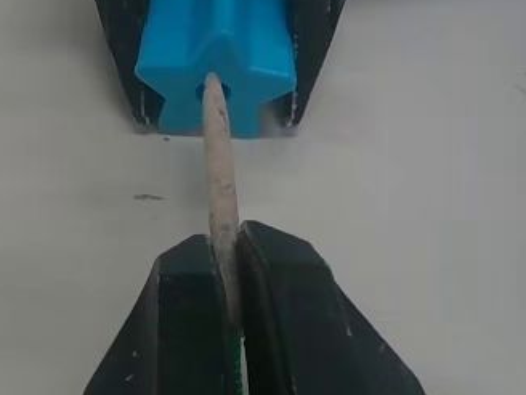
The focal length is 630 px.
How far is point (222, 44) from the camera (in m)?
0.119
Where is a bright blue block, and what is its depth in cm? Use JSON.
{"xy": [214, 21], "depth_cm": 12.0}
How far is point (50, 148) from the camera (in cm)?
14.2
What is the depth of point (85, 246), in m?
0.127
